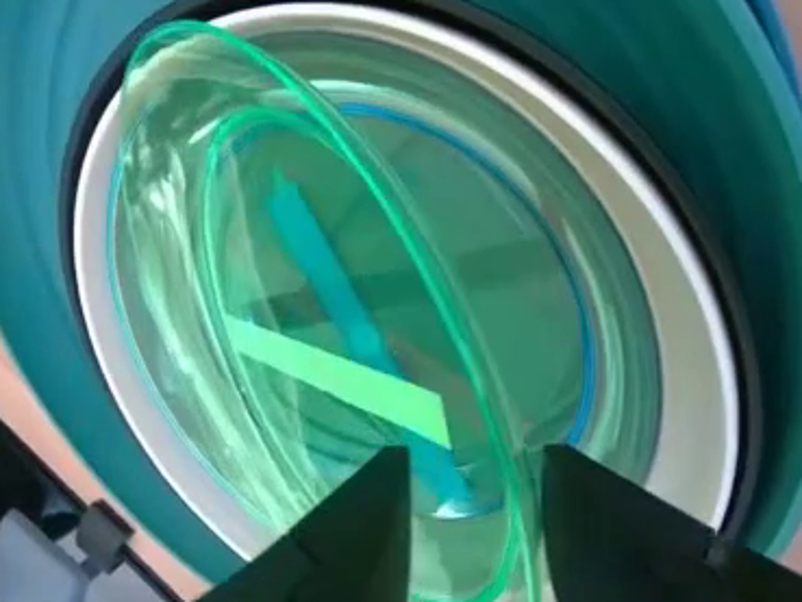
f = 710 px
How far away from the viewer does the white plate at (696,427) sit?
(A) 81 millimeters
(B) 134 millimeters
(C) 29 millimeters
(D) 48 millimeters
(B) 134 millimeters
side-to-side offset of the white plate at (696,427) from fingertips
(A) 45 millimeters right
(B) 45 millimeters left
(A) 45 millimeters right
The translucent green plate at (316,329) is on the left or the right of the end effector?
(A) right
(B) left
(B) left
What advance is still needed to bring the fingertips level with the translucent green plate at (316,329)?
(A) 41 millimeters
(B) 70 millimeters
(B) 70 millimeters
